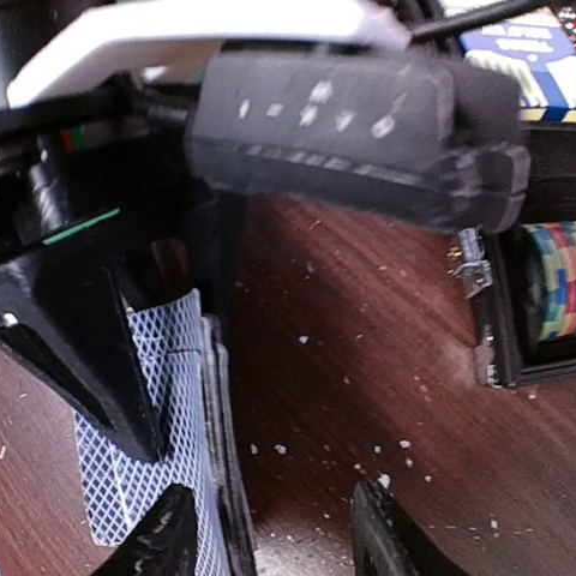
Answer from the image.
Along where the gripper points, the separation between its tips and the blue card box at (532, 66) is 0.10 m.
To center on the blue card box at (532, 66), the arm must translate right.
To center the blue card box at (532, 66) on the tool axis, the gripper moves 0.11 m to the right and 0.12 m up.
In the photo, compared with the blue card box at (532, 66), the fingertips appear lower.
